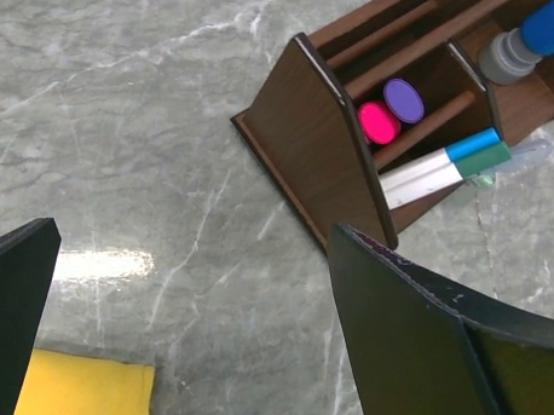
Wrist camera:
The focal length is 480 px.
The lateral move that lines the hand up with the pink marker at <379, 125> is 10.2 cm to the right.
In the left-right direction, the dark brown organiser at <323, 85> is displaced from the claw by 6.4 cm to the right.
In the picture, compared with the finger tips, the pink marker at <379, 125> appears higher.
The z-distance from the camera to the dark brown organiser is 24.8 cm.
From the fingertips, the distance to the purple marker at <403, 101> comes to 16.1 cm.
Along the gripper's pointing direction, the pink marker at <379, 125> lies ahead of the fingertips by 11.5 cm.
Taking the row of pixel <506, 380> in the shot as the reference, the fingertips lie above it.
